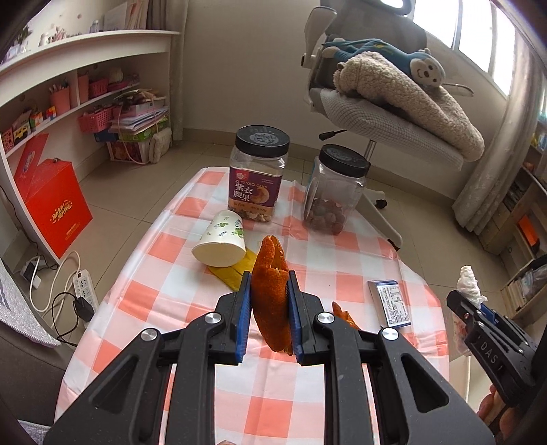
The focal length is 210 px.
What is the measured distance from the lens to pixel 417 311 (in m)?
0.308

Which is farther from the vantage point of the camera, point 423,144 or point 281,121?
point 281,121

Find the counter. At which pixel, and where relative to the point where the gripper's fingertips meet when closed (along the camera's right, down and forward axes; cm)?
[171,274], offset (-15.9, 4.2, 18.0)

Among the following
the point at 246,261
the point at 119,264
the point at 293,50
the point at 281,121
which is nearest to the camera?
the point at 246,261

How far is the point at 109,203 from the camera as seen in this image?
76.7 centimetres

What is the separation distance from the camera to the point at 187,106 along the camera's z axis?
1.080 m

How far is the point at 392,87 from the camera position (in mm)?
324

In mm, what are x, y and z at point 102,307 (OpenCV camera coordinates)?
(-265, 128, 237)

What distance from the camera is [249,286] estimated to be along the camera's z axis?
105 millimetres

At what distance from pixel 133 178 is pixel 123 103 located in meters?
0.415

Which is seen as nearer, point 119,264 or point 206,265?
point 206,265

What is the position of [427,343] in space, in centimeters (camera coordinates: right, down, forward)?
(29.1, 21.3, 25.9)

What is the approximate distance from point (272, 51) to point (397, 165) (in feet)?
3.313

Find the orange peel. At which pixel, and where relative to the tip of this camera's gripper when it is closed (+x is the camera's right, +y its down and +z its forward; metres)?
[269, 291], offset (0.001, -0.004, -0.033)

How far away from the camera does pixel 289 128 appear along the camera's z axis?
3.713 feet

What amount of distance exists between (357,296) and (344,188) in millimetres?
190

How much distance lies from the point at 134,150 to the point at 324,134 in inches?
39.36

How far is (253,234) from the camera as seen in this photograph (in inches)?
15.62

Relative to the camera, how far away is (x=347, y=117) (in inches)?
15.08
